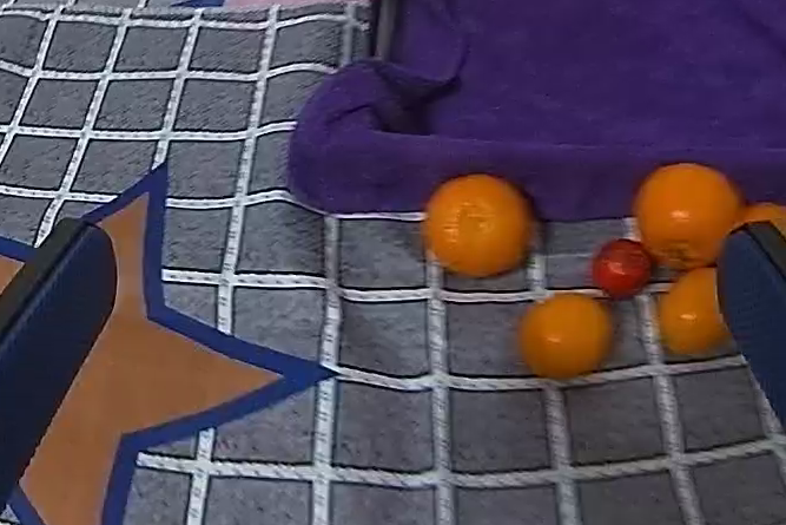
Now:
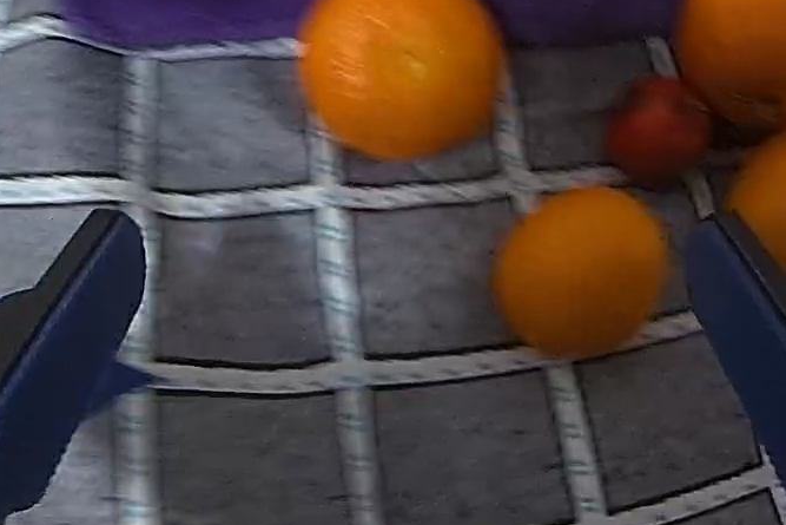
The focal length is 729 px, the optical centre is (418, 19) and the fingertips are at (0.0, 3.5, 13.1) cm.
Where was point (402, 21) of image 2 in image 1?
[478, 205]
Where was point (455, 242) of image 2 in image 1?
[501, 321]
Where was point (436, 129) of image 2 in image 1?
[494, 262]
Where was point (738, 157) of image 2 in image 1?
[669, 285]
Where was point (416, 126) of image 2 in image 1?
[483, 260]
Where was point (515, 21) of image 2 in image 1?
[544, 207]
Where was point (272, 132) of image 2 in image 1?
[406, 260]
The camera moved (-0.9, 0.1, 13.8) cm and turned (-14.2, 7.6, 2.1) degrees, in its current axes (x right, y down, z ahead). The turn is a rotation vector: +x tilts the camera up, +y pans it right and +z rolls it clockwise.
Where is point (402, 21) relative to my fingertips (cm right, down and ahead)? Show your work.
Match in image 1: (478, 205)
Lens distortion: too large to triangulate
Depth by eye ≈ 13.8 cm
Right of the camera = (x - centre x) × depth / focal length = (402 - 418) × 13.8 / 729 = -0.3 cm
Down from the camera = (y - centre y) × depth / focal length = (21 - 19) × 13.8 / 729 = 0.0 cm
Offset = (right, down, depth) - fingertips = (-0.3, 0.0, 13.8) - (0.0, 3.5, 13.1) = (-0.3, -3.5, 0.7) cm
Between the fingers? no
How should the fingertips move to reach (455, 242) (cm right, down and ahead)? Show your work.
Match in image 1: (501, 321)
Lens distortion: too large to triangulate
Depth by eye ≈ 14.4 cm
Right of the camera = (x - centre x) × depth / focal length = (455 - 418) × 14.4 / 729 = 0.7 cm
Down from the camera = (y - centre y) × depth / focal length = (242 - 19) × 14.4 / 729 = 4.4 cm
Offset = (right, down, depth) - fingertips = (0.7, 4.4, 14.4) - (0.0, 3.5, 13.1) = (0.7, 0.9, 1.3) cm
Between the fingers? maybe
